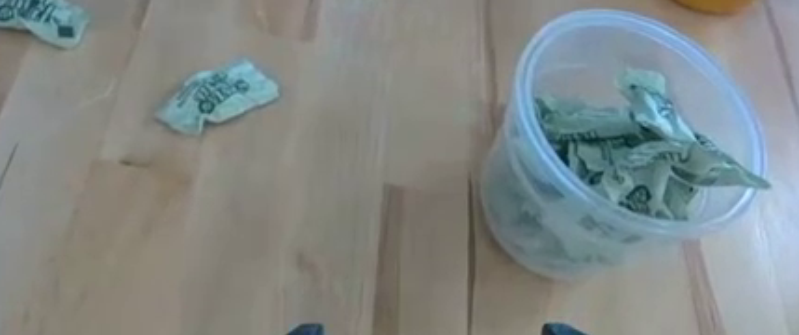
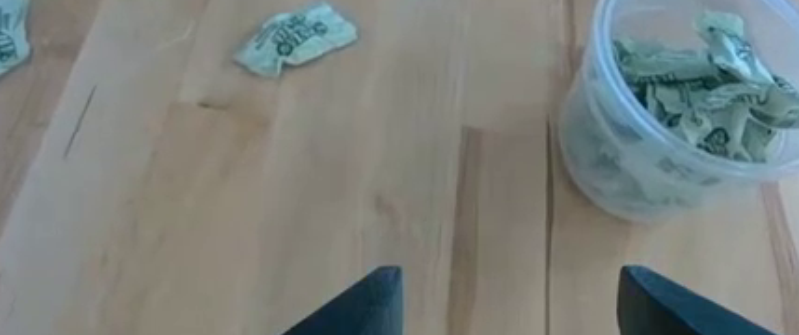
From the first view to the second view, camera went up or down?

Down

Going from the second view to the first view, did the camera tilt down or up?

Up

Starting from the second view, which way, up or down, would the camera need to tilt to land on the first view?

Up

